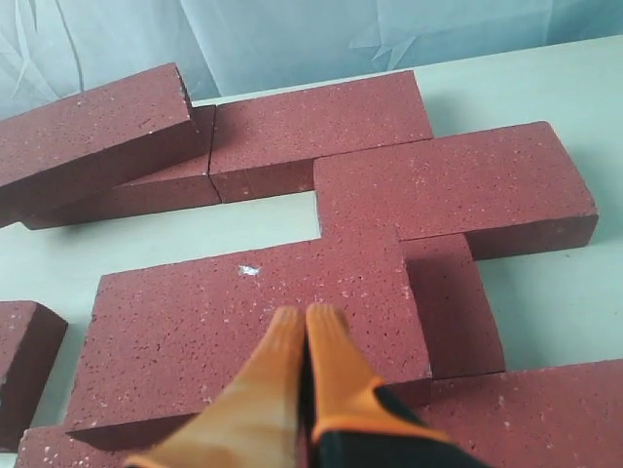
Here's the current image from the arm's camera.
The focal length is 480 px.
Query: I need to know which is nearer the camera, the spot at pixel (104,81) or the raised brick at (242,322). Use a full sentence.
Result: Between the spot at pixel (104,81) and the raised brick at (242,322), the one that comes first in depth is the raised brick at (242,322).
Query: Determine whether the spot at pixel (284,344) is positioned at a distance of less than 5 inches from the camera. (yes/no)
Result: yes
Query: In this image, which is closer: the spot at pixel (60,61) or the spot at pixel (221,139)? Use a full sentence.
Result: Out of the spot at pixel (60,61) and the spot at pixel (221,139), closest to the camera is the spot at pixel (221,139).
